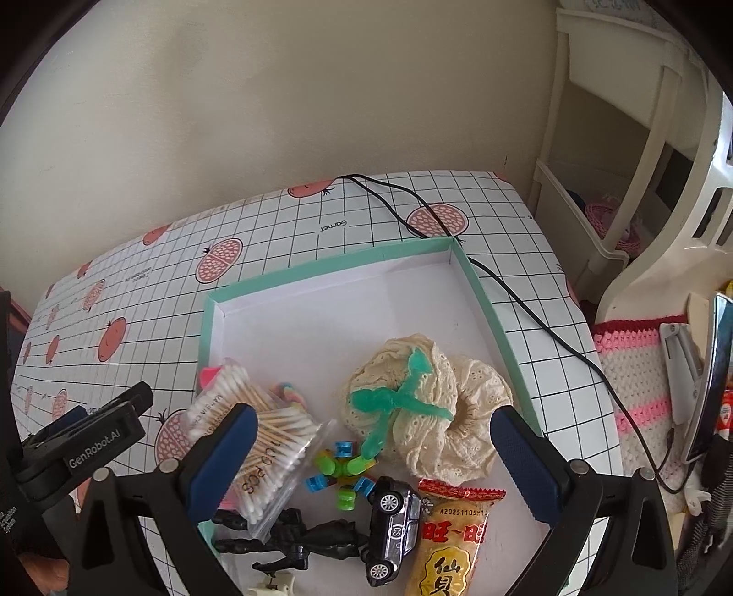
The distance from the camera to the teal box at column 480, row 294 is 8.0 in.
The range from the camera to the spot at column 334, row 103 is 11.8 in.
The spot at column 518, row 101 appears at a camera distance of 10.6 in.
